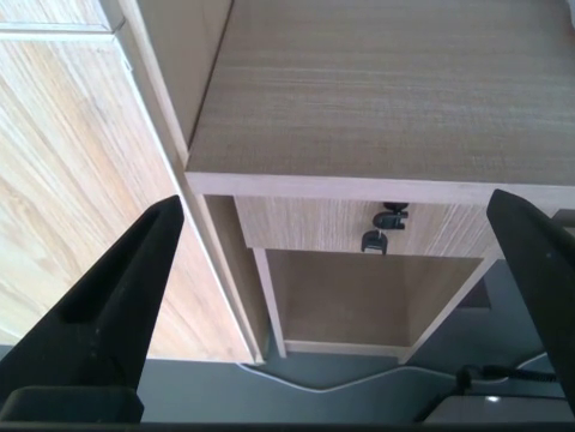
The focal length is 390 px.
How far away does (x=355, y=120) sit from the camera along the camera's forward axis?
1.027ft

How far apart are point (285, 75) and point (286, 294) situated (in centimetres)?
51.7

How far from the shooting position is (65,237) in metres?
0.38

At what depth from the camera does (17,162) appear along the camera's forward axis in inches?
11.52

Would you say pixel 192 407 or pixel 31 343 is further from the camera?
pixel 192 407

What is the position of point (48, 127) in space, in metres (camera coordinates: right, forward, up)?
(-0.157, 0.262, 0.058)

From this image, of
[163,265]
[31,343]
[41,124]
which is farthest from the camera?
[41,124]

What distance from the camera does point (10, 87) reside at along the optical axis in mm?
236

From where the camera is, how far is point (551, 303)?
3.70 inches

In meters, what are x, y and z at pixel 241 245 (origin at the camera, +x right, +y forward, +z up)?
(-0.056, 0.480, -0.036)

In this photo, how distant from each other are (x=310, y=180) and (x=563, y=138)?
19.8cm

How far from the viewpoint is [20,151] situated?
28.2 cm

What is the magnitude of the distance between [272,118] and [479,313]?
746mm

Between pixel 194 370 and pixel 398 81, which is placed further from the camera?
pixel 194 370

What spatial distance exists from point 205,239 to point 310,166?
14.2cm

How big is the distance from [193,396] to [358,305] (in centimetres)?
37.2

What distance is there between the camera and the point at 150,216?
112mm

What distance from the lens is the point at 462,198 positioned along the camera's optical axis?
291 millimetres

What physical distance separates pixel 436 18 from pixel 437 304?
382 millimetres

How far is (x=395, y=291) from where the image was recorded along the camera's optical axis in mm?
785

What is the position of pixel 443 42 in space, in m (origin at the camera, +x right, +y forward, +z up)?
(0.143, 0.360, 0.158)

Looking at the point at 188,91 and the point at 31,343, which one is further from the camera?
the point at 188,91

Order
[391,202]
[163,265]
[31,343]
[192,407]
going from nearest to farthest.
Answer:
1. [31,343]
2. [163,265]
3. [391,202]
4. [192,407]
